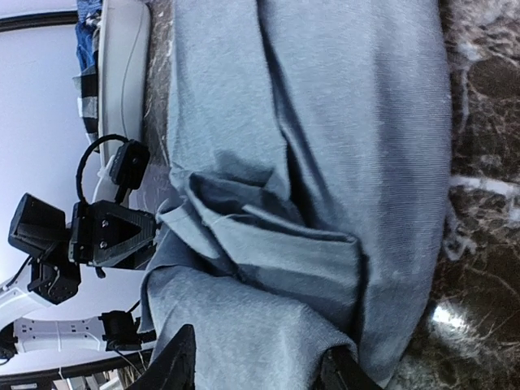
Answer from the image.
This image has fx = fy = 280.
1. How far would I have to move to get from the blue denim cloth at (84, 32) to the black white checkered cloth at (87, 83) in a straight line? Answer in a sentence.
The distance separating the blue denim cloth at (84, 32) and the black white checkered cloth at (87, 83) is roughly 5.3in.
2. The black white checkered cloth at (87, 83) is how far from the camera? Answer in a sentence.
Relative to the camera, the black white checkered cloth at (87, 83) sits at a depth of 13.1in.
